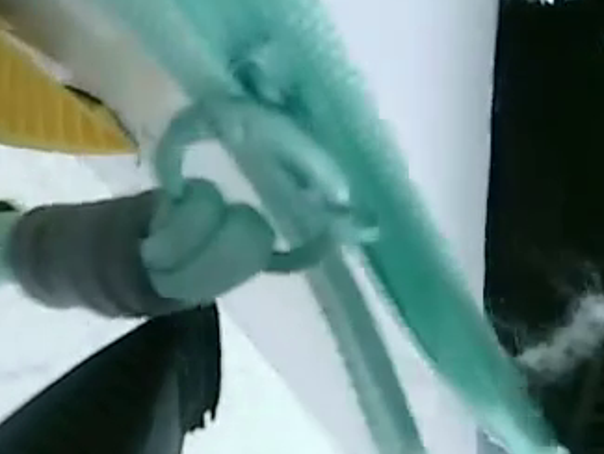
What is the depth value of point <424, 170>? In inches, please. Reply in plain English. Maybe 21.5 in.
Find the depth of point <164, 255>. In inches, please. Reply in plain English. Its depth is about 4.7 in.
Straight-line distance, point <216, 438> to point <424, 170>? In inches, please. Reply in plain English. Best guess: 8.6 in.
Tell me the distance from the camera to point <240, 311>. In inches, please. Reply in plain English. Around 17.8 in.
So how far away from us is point <216, 438> in this picture? In inches, please. Reply in plain English. About 17.4 in.
